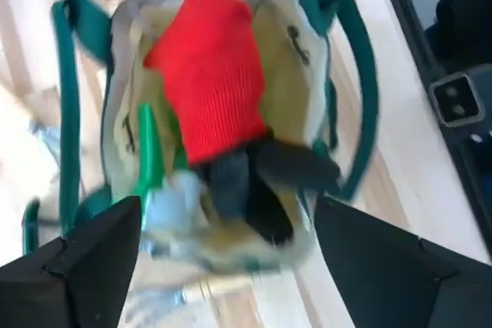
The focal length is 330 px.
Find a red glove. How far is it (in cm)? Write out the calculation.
Position in the image: (202, 54)
Opposite edges: (182, 5), (245, 143)
Span in pixels = √((245 − 182)² + (143 − 5)²) = 152 px
Physical span ≈ 8.7 cm
Distance from the camera = focal length × physical span / span in pixels = 330 × 8.7 / 152 = 18.9 cm
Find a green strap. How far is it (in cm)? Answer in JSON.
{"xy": [328, 3], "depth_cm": 18.6}
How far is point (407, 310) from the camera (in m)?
0.066
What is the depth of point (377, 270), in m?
0.075
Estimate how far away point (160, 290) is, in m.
0.320
